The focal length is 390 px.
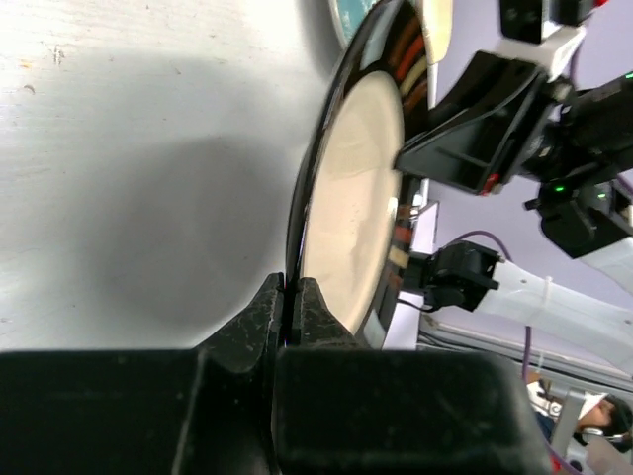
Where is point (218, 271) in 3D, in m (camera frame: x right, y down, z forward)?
(-0.065, 0.022, 0.276)

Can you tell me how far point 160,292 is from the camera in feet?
0.771

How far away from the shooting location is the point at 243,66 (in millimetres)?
263

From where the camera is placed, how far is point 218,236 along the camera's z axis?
270 mm

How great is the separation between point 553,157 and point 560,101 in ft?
0.234

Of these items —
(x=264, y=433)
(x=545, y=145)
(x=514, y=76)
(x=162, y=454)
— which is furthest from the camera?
(x=545, y=145)

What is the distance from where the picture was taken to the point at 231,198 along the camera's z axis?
10.88 inches

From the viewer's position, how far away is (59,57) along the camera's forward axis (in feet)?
0.547

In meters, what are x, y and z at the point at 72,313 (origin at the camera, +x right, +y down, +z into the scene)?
(-0.117, 0.035, 0.190)

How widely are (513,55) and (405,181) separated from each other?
127 mm

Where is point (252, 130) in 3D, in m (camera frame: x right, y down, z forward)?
(-0.041, -0.081, 0.282)

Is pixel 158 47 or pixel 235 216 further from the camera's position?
pixel 235 216

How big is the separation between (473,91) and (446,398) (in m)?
0.308

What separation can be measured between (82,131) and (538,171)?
1.140 feet

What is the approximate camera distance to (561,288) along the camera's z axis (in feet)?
1.596

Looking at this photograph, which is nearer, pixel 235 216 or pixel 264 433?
pixel 264 433

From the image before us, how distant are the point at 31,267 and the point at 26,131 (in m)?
0.059

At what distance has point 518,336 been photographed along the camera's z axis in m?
0.789

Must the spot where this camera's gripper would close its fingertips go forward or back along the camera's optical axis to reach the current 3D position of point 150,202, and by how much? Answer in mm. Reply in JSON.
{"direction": "forward", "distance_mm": 69}

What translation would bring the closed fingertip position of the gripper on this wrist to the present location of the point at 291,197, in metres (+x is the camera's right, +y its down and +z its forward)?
(-0.010, -0.055, 0.191)

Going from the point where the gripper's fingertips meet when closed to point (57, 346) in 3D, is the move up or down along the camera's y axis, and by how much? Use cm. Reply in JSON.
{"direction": "down", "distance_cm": 3.4}

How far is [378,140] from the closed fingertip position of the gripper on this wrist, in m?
0.129

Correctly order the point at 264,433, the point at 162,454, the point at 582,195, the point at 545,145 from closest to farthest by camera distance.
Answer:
the point at 162,454 → the point at 264,433 → the point at 545,145 → the point at 582,195

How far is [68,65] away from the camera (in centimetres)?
17.0

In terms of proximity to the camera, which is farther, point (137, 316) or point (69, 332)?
point (137, 316)

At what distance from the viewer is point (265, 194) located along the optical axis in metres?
0.309

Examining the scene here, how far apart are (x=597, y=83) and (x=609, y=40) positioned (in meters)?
0.062
